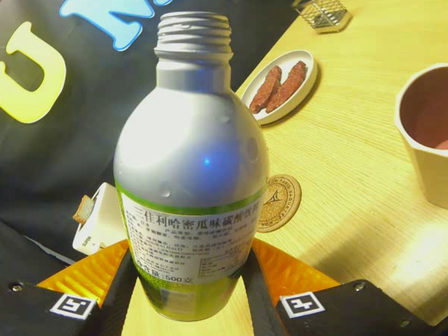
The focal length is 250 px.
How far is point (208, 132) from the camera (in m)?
0.079
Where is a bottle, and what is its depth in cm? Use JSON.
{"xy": [191, 179], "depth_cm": 7.6}
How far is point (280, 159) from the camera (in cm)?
38.7
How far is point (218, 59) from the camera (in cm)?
8.0
